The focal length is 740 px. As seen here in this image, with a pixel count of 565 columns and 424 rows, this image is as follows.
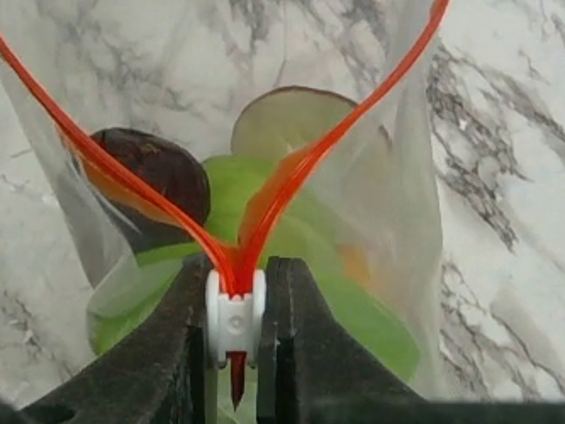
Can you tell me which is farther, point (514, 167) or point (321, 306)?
point (514, 167)

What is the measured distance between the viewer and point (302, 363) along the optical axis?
0.090 m

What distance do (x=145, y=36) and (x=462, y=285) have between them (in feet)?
0.793

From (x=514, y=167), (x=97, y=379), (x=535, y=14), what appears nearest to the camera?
(x=97, y=379)

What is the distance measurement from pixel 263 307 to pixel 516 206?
0.382m

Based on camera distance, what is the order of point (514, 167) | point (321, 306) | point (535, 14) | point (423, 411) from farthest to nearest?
1. point (535, 14)
2. point (514, 167)
3. point (321, 306)
4. point (423, 411)

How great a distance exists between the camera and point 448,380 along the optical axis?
40.0 cm

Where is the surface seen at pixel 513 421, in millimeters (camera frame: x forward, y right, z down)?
(34, 11, 10)

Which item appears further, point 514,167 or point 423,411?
point 514,167

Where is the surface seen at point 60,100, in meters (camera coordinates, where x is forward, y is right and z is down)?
(0.409, -0.125, -0.062)

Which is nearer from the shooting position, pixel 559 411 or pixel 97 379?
pixel 559 411

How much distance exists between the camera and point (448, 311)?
42.0cm

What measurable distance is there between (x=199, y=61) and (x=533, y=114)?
23.5 centimetres

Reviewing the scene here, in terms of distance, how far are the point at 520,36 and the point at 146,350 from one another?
50.9 cm

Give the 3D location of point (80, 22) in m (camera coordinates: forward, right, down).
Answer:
(0.438, -0.122, -0.114)

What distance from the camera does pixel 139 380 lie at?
0.275 feet

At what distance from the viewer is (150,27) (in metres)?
0.450

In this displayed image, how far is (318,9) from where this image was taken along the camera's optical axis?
1.620 feet

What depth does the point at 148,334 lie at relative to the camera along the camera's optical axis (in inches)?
3.96

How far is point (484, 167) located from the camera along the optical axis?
1.557 ft

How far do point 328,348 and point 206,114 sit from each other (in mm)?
351

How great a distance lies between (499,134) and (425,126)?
0.192ft

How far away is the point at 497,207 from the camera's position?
0.462 meters
